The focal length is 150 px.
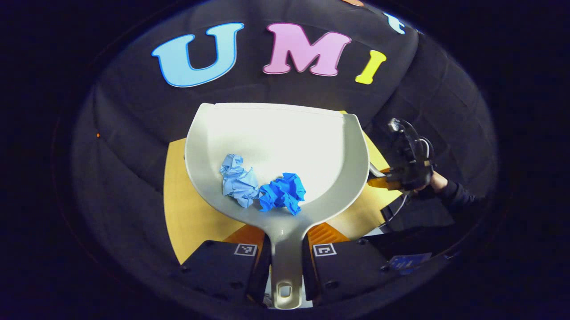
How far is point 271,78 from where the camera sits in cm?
35.6

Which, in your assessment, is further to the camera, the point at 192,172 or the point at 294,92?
the point at 294,92

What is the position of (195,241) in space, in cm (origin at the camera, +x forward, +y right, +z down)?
(29.9, -26.6, 26.6)

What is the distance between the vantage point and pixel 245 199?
143 mm

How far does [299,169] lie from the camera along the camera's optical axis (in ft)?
0.565

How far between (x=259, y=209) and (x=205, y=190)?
0.197 ft

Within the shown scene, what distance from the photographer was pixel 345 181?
0.523ft

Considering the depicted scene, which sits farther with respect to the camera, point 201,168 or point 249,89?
point 249,89

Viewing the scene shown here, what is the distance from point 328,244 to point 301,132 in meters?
0.150

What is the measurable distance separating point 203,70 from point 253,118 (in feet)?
0.953

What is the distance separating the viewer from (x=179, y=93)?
0.908ft

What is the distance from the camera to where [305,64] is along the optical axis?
336 mm

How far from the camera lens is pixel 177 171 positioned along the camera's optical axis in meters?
0.404

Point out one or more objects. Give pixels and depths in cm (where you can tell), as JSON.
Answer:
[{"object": "pale dustpan", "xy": [276, 146], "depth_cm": 17.5}, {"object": "light blue paper ball", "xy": [238, 180], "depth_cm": 14.9}, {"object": "deeper blue paper ball", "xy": [282, 193]}]

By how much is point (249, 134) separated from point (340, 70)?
1.537 ft

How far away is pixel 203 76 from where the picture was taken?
0.272 m

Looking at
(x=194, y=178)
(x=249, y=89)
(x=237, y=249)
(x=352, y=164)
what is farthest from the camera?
(x=249, y=89)

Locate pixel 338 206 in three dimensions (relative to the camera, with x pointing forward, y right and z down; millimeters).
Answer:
(131, 55, 50)
